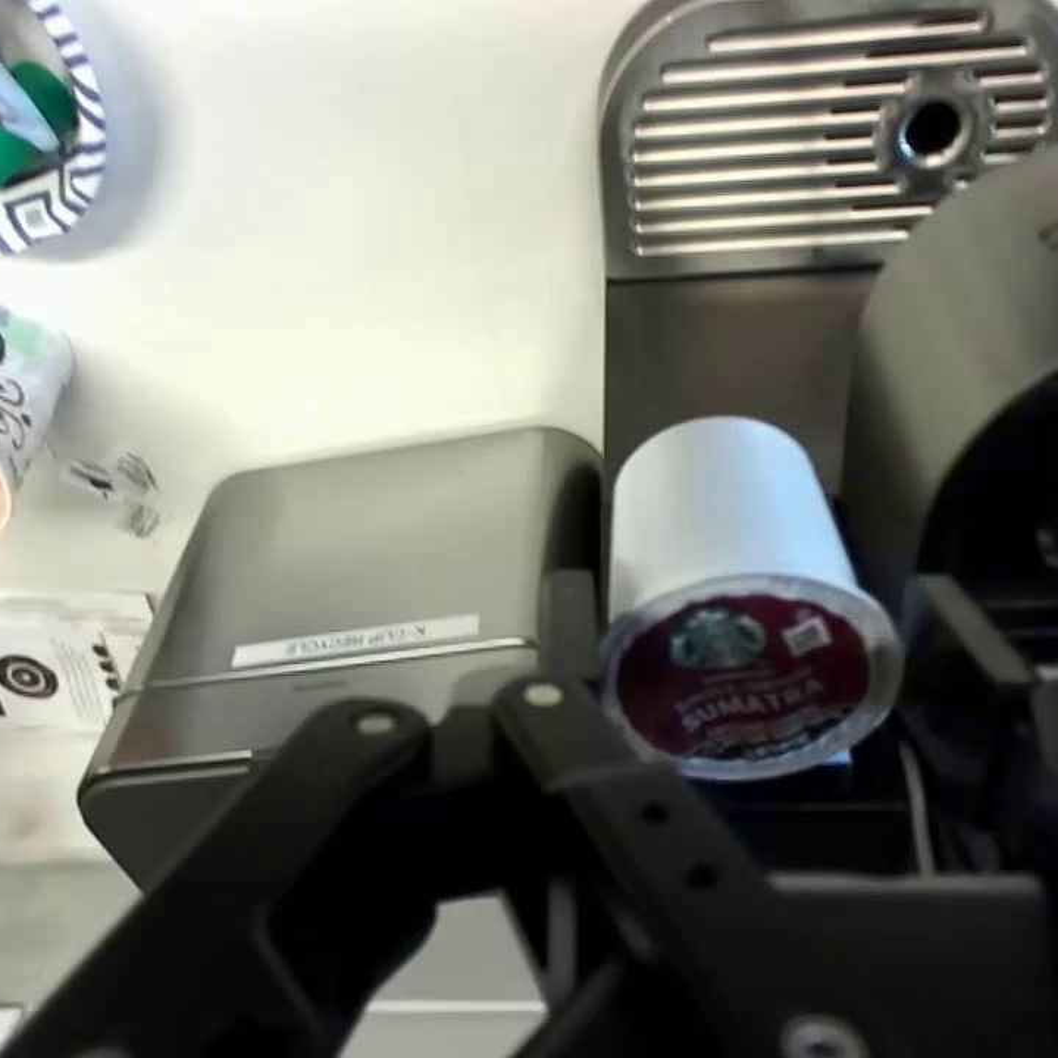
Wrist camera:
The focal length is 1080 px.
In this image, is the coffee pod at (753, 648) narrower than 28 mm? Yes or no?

no

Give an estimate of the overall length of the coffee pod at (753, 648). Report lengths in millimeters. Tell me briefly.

Around 61 mm, longest side.

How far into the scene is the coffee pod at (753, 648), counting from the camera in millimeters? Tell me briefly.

About 164 mm from the camera.

